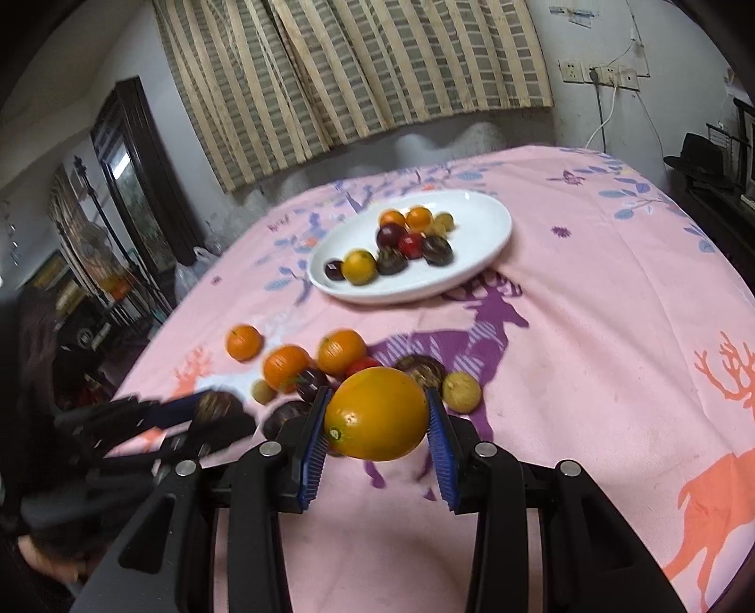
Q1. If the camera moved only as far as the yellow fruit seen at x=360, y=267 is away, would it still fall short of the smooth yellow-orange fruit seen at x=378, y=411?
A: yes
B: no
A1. B

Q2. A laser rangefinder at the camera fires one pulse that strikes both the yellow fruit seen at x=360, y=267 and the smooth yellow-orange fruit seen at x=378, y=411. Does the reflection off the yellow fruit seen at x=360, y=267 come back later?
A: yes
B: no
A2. A

